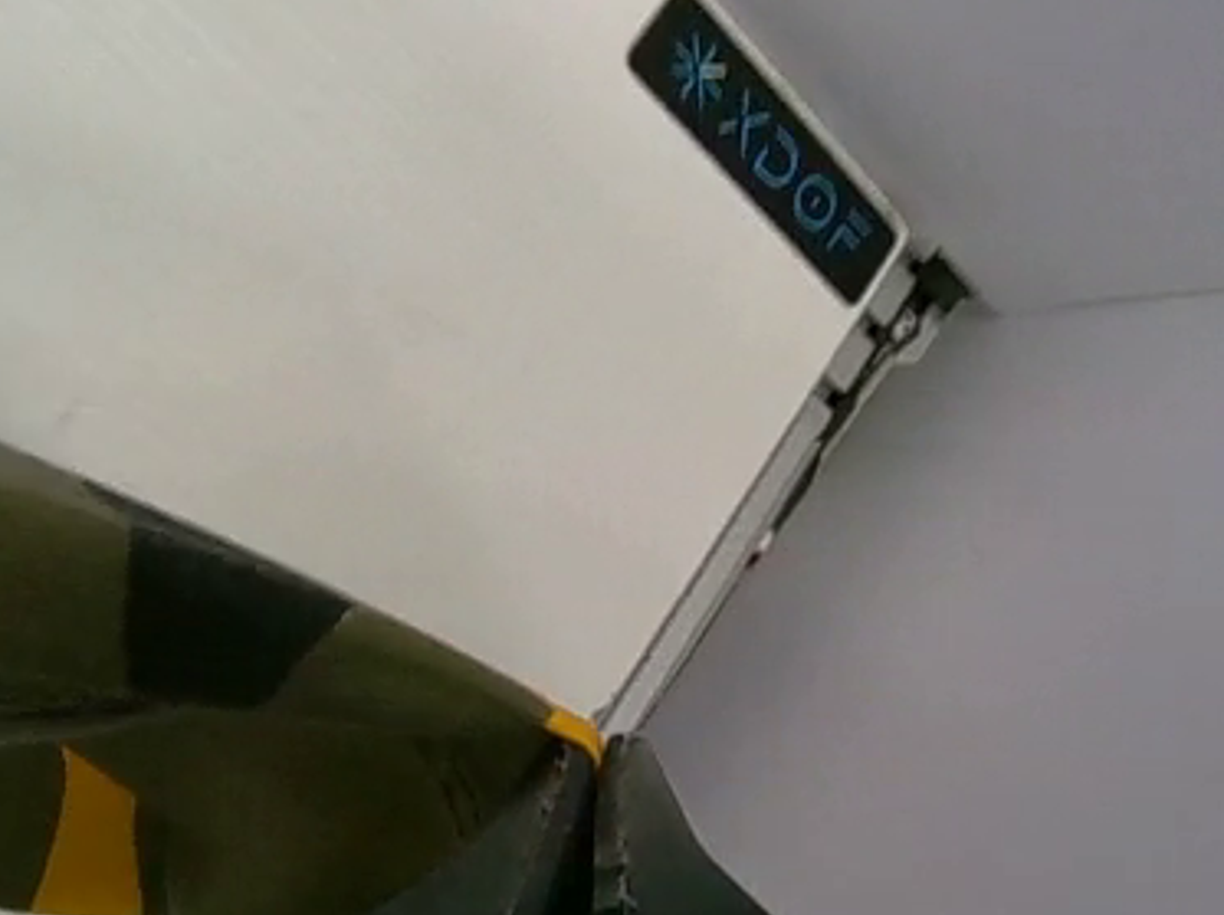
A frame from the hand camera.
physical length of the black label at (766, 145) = 4.4 inches.
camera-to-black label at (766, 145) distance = 15.9 inches.
